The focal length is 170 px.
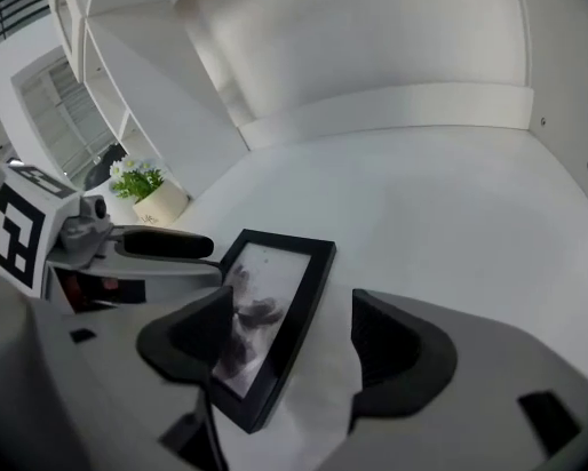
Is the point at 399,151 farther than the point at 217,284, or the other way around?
the point at 399,151

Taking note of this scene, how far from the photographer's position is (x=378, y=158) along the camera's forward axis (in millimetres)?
227

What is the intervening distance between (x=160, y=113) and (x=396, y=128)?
1.597 feet

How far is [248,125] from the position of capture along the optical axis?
1.345 ft

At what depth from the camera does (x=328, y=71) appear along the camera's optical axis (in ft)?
0.88

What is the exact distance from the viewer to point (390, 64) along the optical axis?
8.04 inches

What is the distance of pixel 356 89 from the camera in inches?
10.81

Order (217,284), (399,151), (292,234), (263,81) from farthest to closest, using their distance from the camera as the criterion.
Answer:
1. (263,81)
2. (399,151)
3. (292,234)
4. (217,284)

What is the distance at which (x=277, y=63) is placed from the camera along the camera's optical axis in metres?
0.29

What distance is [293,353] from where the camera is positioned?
0.11 metres

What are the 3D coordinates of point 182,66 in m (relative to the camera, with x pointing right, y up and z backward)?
(-0.265, 0.382, -0.244)

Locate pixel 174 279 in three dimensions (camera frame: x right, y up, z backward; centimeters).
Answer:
(-8.1, -3.2, -10.5)

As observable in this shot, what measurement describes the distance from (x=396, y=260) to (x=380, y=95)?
0.996ft

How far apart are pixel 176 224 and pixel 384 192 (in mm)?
381

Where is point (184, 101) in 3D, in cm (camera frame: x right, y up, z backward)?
(-25.4, 29.9, -28.2)

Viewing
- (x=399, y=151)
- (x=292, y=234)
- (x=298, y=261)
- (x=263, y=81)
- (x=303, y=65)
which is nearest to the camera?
(x=298, y=261)

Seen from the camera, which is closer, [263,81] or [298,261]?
[298,261]

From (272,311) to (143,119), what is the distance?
0.41 m

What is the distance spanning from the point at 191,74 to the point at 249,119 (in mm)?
231

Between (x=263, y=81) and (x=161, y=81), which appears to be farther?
(x=263, y=81)

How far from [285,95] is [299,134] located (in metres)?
0.12

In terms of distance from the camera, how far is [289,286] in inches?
5.72

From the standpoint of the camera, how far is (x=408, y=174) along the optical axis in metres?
0.18
